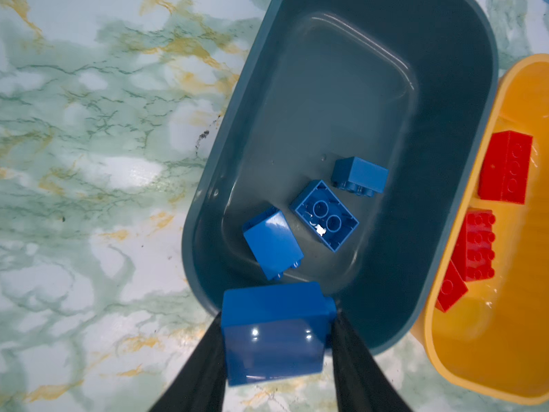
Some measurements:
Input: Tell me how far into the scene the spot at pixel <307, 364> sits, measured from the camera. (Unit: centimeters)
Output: Depth: 9.4 centimeters.
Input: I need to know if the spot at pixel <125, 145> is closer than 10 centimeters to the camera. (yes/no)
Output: no
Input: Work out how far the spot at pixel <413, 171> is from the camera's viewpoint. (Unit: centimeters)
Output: It's roughly 19.7 centimeters from the lens.
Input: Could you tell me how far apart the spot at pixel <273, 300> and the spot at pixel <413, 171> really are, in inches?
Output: They're about 6.8 inches apart.
